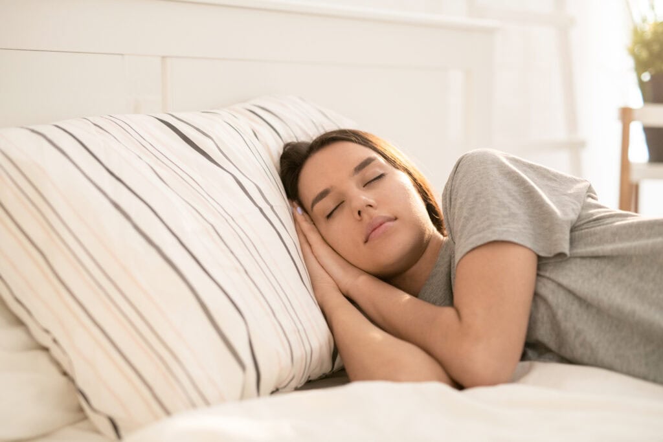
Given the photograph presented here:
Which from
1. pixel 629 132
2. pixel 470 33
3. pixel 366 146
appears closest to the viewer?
pixel 366 146

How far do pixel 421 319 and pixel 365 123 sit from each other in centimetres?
85

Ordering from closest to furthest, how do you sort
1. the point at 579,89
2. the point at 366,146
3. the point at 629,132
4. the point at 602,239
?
the point at 602,239
the point at 366,146
the point at 629,132
the point at 579,89

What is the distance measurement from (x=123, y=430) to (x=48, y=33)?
781mm

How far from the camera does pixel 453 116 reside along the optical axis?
2.44m

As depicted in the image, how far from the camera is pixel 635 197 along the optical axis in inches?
115

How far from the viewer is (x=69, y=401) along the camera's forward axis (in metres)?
0.92

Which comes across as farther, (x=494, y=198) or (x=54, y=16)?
(x=54, y=16)

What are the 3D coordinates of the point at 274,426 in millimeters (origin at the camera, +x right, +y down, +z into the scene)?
(-62, 227, 750)

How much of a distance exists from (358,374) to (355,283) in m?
0.23

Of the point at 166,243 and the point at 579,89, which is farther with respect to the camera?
the point at 579,89

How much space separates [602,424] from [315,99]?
3.72 feet

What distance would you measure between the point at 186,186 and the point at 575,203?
2.08 feet

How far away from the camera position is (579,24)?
10.5 feet

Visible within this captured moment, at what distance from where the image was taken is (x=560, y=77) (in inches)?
120

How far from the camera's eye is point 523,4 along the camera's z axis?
285 cm

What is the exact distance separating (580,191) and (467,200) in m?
0.22

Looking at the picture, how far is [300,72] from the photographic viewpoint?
1.69 metres

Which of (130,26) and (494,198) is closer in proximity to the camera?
(494,198)

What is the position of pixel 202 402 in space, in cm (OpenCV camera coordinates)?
(-16, 22, 84)

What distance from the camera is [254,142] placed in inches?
50.4

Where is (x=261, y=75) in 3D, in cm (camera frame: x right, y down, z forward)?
(-17, -34, 161)

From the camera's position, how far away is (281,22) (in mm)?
1627
